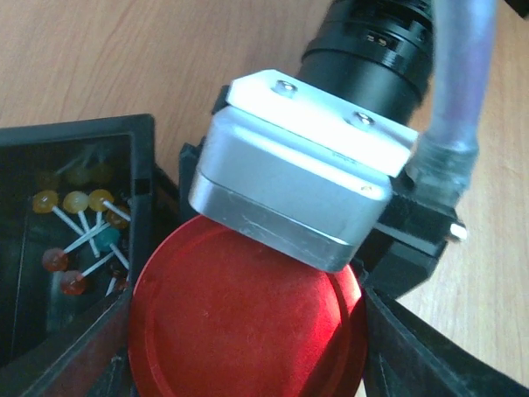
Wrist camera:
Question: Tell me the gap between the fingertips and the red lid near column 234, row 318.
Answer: Around 9 millimetres to the red lid near column 234, row 318.

